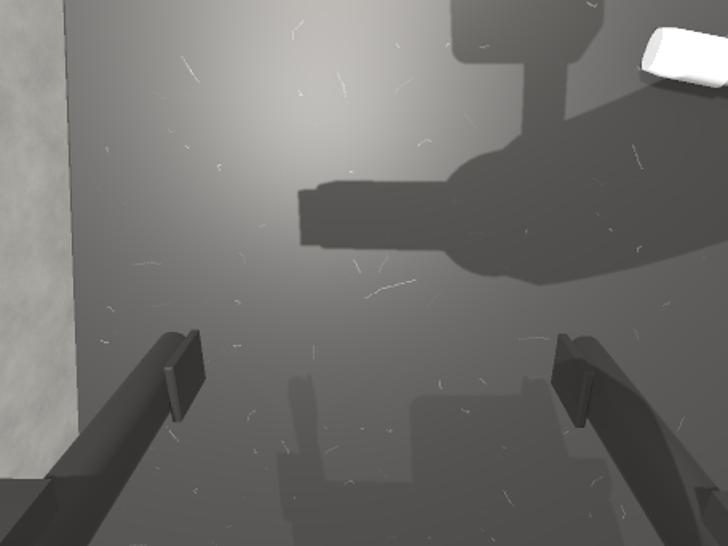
the plug at pixel column 703, row 59 distance from viewpoint: 19.0 cm
the spot at pixel column 201, row 486 camera range: 29.5 cm
farther item, the spot at pixel column 401, row 455 vs the spot at pixel column 599, row 185: the spot at pixel column 401, row 455
the spot at pixel column 10, row 284 depth from viewpoint: 60.5 cm
